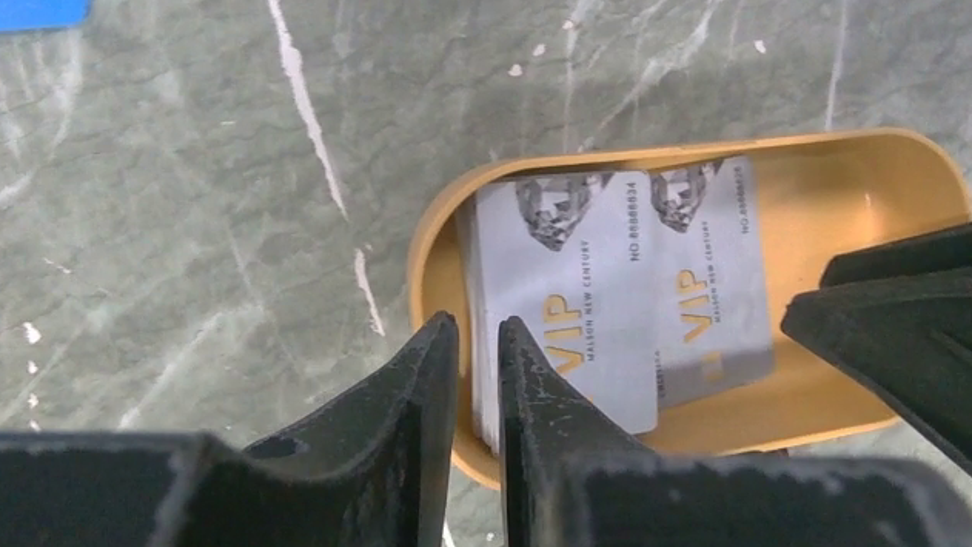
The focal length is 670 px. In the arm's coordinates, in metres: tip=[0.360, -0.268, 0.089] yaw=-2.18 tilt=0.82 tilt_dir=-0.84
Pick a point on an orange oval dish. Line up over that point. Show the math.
Orange oval dish: pixel (863, 188)
Where the gripper would land: (440, 285)
Error right in the image ≈ 0.165 m
Error up in the image ≈ 0.031 m
Image right, in the arm's axes = (cos(yaw), sin(yaw)) = (cos(-2.18), sin(-2.18)) = (-0.572, -0.820)
Image up, in the arm's axes = (-sin(yaw), cos(yaw)) = (0.820, -0.572)
Move = error right * image right + error up * image up = 0.165 * (-0.572, -0.820) + 0.031 * (0.820, -0.572) = (-0.069, -0.153) m
Target = tip + move = (0.360, -0.268) + (-0.069, -0.153) = (0.291, -0.421) m
Distance to move = sqrt((-0.069)^2 + (-0.153)^2) = 0.168 m
Lined up already (within 0.02 m)? 0.168 >= 0.02, so no
